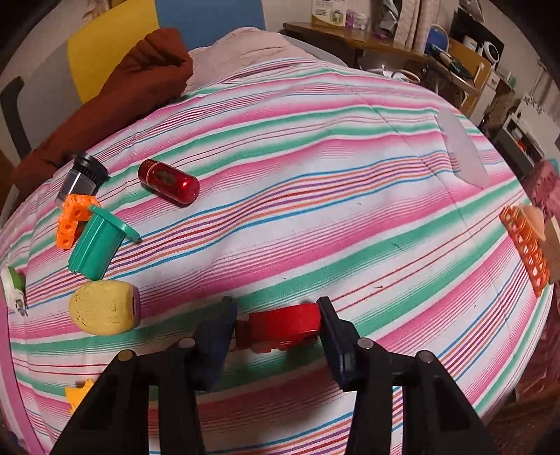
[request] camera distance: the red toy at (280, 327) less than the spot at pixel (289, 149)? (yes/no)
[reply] yes
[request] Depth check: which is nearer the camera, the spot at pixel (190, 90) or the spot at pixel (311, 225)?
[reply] spot at pixel (311, 225)
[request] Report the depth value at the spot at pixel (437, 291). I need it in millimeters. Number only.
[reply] 144
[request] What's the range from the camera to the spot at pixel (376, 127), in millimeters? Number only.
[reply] 235
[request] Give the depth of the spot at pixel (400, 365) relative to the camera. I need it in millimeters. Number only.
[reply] 64
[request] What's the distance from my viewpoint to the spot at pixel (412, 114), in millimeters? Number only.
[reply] 258
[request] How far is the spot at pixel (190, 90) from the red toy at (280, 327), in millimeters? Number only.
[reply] 388
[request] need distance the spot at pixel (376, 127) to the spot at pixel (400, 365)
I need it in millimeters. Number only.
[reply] 281
